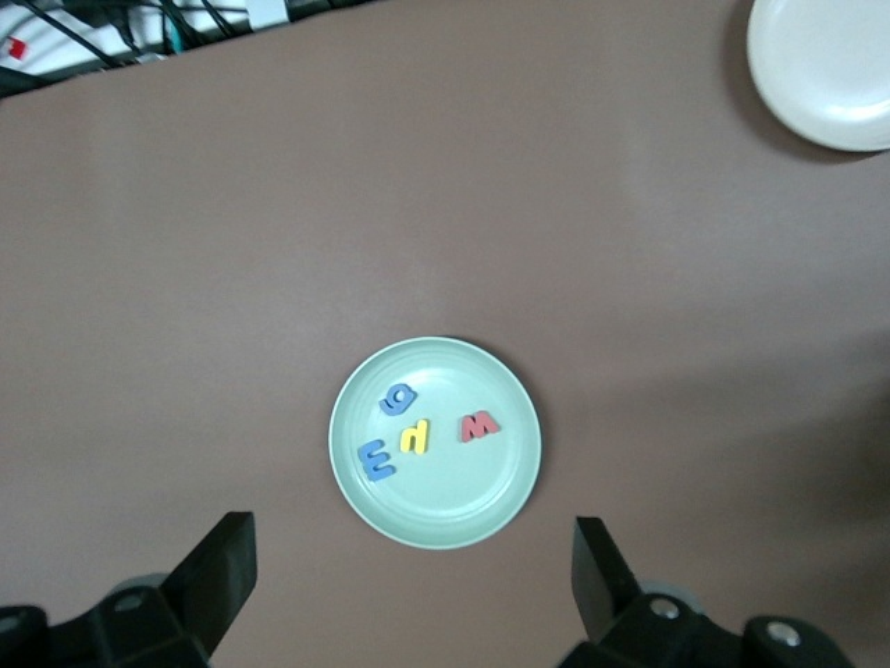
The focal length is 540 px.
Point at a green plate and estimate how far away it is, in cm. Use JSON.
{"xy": [447, 505], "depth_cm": 52.5}
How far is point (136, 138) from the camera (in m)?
0.553
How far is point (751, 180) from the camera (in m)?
0.491
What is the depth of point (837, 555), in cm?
49.5
